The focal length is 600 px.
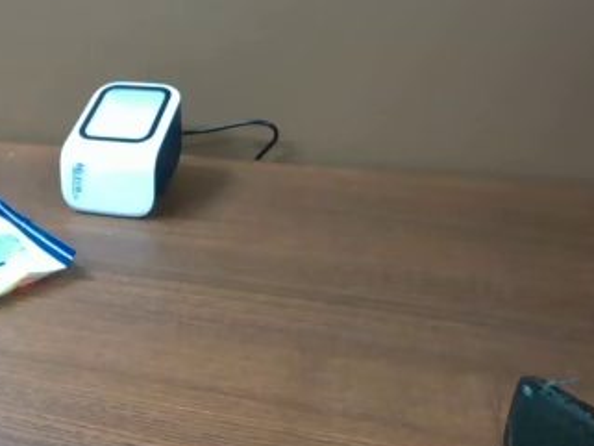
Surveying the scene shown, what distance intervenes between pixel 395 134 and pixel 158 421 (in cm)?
39.0

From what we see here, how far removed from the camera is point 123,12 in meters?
0.583

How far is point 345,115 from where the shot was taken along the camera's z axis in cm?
61.1

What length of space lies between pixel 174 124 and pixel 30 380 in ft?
0.888

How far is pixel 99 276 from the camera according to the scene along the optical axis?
1.434ft

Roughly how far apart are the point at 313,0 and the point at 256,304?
0.303 meters

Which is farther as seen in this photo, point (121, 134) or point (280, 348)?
point (121, 134)

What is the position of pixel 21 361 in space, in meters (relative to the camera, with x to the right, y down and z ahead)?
(-0.169, 0.085, 0.355)

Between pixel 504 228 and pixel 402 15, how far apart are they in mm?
211

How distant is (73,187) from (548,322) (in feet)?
1.252

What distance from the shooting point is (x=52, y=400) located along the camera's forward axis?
331 mm

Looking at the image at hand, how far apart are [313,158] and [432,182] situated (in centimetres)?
12.2

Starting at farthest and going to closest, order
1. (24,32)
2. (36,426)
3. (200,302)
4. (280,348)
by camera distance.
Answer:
(24,32)
(200,302)
(280,348)
(36,426)

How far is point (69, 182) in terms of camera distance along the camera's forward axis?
19.93 inches

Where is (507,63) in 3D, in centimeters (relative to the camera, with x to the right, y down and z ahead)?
(19.1, -14.7, 57.0)

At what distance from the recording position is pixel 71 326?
0.385 m

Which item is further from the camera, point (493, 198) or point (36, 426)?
point (493, 198)

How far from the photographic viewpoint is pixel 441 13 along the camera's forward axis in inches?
21.80

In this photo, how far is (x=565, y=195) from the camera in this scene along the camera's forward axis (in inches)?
23.04

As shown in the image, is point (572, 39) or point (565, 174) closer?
point (572, 39)

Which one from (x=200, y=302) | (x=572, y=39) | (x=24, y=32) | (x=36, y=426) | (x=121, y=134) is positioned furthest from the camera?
(x=24, y=32)

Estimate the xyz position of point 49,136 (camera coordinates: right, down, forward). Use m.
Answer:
(-0.288, -0.101, 0.663)

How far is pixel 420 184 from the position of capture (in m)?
0.594
